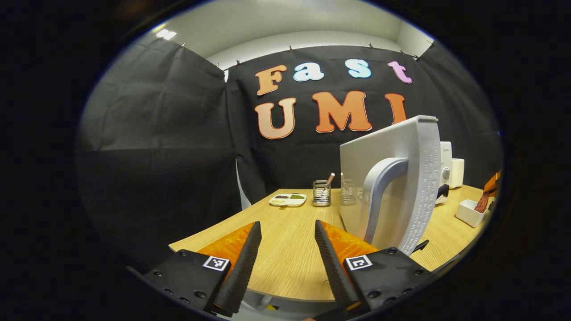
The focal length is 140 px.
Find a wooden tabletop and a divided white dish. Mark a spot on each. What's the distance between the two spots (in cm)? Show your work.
Wooden tabletop: pixel (295, 263), depth ≈ 20.9 cm
Divided white dish: pixel (288, 199), depth ≈ 63.0 cm
Offset across the image ≈ 2.5 cm
Depth offset = 63.0 - 20.9 = 42.1 cm
Distance = sqrt(offset across the image^2 + depth offset^2) = sqrt(2.5^2 + 42.1^2) = 42.2 cm
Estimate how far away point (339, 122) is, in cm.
81.7
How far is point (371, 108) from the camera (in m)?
0.737
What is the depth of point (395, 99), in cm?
66.0
